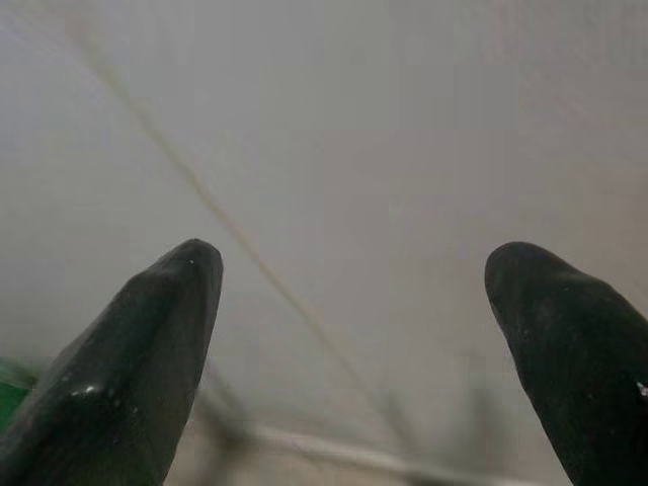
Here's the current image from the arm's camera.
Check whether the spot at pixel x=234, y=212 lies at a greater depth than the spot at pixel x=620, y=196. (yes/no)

yes

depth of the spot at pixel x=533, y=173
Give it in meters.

about 0.171 meters

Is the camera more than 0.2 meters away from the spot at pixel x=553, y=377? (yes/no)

no

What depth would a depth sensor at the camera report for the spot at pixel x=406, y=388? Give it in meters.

about 0.394 meters

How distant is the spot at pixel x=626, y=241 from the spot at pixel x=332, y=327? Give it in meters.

about 0.214 meters

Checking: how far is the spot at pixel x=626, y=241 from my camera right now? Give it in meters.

about 0.183 meters

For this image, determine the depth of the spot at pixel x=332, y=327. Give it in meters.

about 0.339 meters

